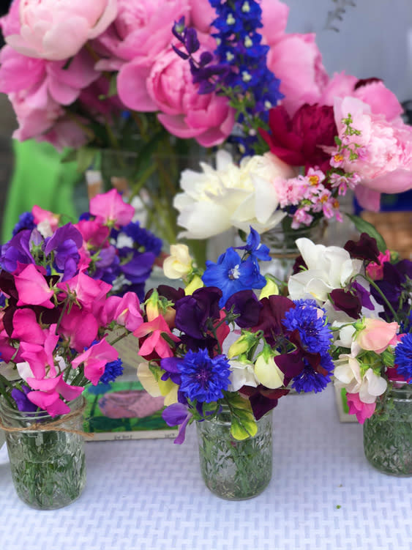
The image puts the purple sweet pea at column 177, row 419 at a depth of 84.8 cm.
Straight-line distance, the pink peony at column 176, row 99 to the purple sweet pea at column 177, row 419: 43.4 cm.
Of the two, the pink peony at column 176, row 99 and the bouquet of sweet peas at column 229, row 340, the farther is the pink peony.
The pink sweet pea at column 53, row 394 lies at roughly 81.8 cm from the camera.
